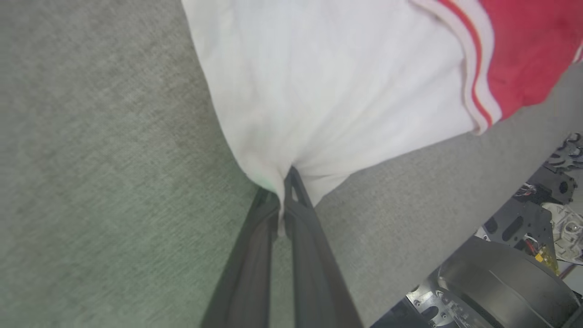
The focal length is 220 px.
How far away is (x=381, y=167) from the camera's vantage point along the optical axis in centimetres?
10.6

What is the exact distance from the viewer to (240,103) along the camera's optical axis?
0.280 feet

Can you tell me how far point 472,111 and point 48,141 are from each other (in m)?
0.182

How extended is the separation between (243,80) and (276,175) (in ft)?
0.126

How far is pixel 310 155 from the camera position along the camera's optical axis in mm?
94

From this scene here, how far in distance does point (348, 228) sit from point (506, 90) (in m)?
0.108

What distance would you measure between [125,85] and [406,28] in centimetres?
11.5

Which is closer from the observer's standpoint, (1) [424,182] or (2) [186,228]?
(2) [186,228]

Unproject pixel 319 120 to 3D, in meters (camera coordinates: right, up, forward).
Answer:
(0.012, 0.015, 0.090)

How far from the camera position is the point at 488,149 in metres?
0.119

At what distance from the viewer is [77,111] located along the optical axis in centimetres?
7.7

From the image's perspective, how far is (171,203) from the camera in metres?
0.088

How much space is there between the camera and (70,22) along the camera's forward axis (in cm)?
7.3

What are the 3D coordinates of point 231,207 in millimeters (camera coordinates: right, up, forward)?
(-25, -21, 93)

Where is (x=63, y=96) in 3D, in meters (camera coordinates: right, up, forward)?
(-0.082, 0.022, 0.076)

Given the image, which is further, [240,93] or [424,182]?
[424,182]

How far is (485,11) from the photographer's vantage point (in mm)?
97

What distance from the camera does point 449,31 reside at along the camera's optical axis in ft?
0.319

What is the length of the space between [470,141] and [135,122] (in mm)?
157

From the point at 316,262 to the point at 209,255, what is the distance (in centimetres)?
5.5

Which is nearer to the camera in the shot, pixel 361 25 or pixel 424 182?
pixel 361 25
